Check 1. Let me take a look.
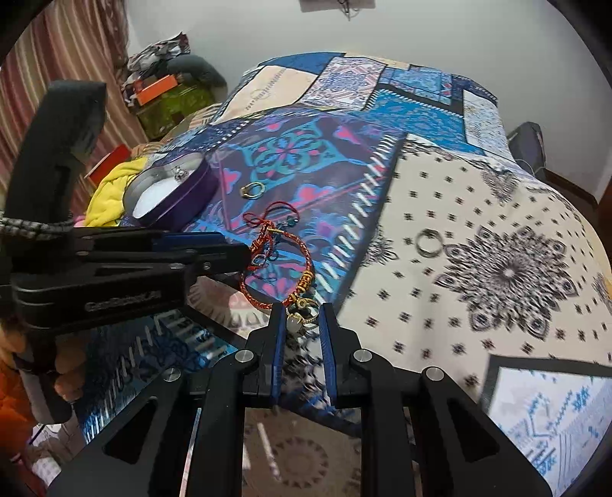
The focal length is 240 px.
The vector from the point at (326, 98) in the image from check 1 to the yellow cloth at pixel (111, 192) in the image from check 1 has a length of 55.6 cm.
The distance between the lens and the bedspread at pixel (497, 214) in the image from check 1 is 14.7 cm.
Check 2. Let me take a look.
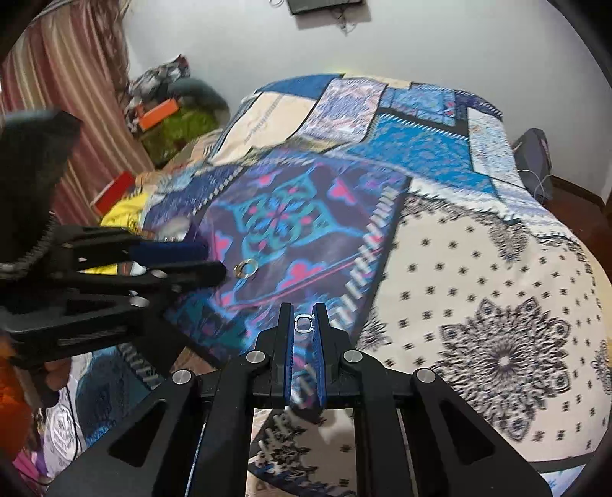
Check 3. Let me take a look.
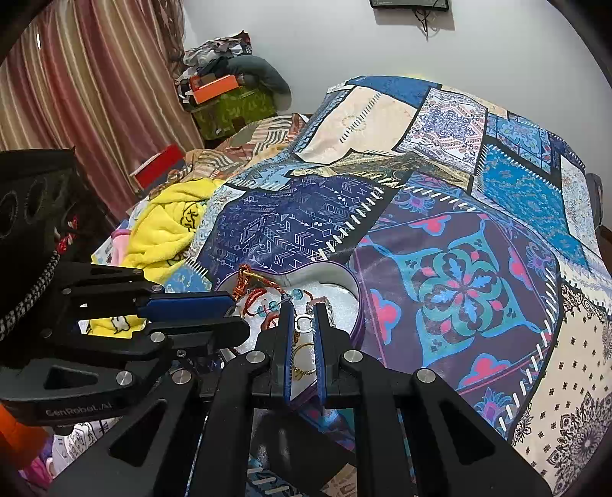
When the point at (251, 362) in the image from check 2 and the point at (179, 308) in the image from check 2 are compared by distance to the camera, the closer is the point at (251, 362) in the image from check 2.
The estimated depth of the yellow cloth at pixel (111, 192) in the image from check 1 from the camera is 42.5 cm.
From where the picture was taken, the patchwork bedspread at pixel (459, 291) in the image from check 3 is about 14.3 cm away.
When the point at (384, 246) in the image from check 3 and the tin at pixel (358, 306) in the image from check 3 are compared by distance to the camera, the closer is the tin at pixel (358, 306) in the image from check 3.
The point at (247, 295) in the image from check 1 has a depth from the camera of 14.8 cm.
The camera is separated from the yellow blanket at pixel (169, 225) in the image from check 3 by 41.1 cm.
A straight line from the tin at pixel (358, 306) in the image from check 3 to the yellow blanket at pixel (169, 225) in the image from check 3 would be 40.9 cm long.
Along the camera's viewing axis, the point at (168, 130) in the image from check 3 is 137.7 cm out.
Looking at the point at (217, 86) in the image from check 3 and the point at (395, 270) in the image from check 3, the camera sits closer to the point at (395, 270) in the image from check 3.
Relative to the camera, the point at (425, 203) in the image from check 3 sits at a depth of 19.9 cm.
